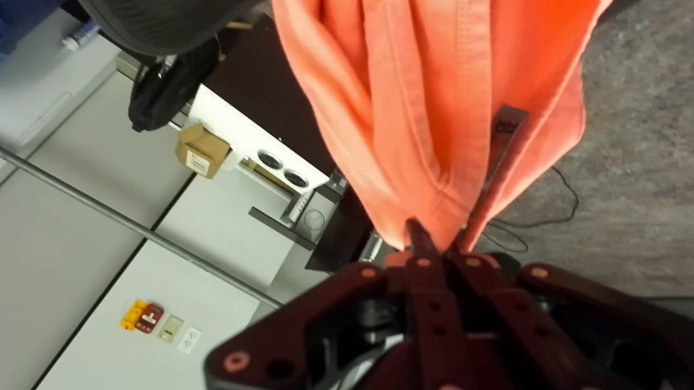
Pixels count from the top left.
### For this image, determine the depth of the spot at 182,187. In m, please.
Its depth is about 2.44 metres.

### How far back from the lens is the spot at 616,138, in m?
Depth: 1.45 metres.

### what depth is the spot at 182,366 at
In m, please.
I'd say 2.16 metres.

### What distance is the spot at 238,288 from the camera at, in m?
Approximately 2.34 metres.

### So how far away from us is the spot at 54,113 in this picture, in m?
The camera is 2.15 metres from the spot at 54,113.

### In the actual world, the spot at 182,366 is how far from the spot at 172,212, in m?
Approximately 0.86 metres.

